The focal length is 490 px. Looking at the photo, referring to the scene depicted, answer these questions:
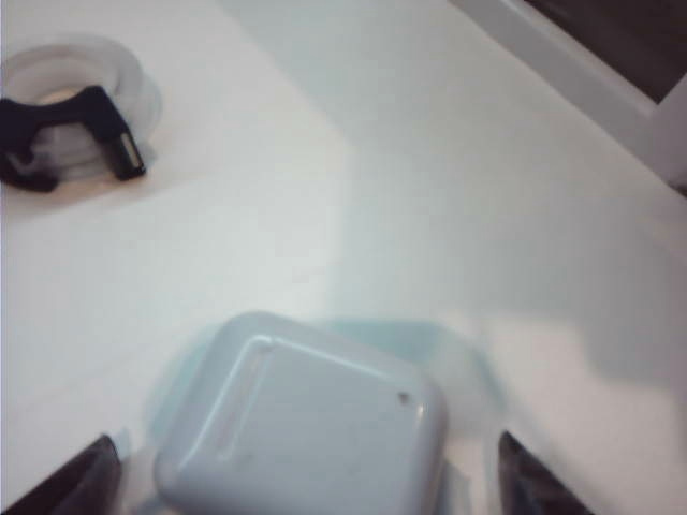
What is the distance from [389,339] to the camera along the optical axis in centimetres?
12.8

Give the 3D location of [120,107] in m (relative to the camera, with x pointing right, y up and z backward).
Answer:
(-0.068, 0.044, -0.144)

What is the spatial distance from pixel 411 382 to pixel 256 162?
0.279 ft

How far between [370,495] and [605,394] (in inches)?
2.91

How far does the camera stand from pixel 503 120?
0.173 metres

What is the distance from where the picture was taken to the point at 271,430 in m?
0.094

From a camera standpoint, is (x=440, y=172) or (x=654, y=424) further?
(x=440, y=172)

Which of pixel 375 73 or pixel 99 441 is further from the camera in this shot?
pixel 375 73

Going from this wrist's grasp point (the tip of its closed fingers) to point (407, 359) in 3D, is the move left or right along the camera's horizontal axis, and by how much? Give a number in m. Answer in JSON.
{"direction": "right", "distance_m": 0.023}

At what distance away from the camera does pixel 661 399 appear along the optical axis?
5.12 inches

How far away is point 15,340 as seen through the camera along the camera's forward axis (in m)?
0.117

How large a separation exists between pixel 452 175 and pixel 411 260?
0.117 feet

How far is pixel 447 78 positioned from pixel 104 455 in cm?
15.8

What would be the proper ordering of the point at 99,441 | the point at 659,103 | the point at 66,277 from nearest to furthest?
the point at 99,441, the point at 66,277, the point at 659,103

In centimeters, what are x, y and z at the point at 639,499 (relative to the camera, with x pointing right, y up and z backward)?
(6.9, -5.8, -11.7)

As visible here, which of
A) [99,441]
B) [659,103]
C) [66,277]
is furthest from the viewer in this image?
[659,103]

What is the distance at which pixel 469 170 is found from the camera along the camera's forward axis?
0.526ft

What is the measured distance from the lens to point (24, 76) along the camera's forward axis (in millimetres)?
144

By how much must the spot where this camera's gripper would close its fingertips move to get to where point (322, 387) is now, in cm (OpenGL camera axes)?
(0.3, 1.2, -0.4)

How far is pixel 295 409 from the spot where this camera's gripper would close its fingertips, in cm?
0.9

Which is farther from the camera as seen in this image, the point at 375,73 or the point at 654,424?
the point at 375,73

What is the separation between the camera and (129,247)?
132 mm

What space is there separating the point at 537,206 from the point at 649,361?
2.16 inches

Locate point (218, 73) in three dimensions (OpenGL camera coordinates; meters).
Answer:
(-0.046, 0.063, -0.167)

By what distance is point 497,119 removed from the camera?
17.3 cm

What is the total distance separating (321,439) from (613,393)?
3.24 inches
